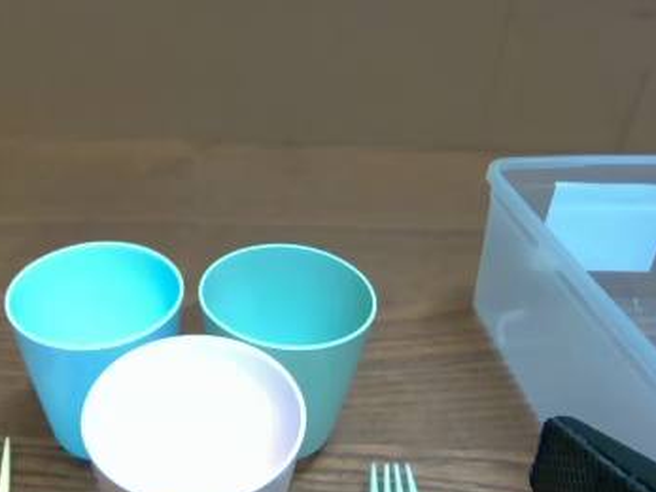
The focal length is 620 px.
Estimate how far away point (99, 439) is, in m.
0.209
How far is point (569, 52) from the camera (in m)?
0.568
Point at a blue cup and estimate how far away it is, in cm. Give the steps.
Pixel: (95, 296)
Opposite edges: (36, 388), (137, 247)
Span in the image = sqrt((137 - 36)^2 + (388 - 247)^2) = 173 px
Actual span: about 7.7 cm
Depth = focal length * actual span / span in the image = 620 * 7.7 / 173 = 27.6 cm
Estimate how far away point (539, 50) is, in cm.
56.8
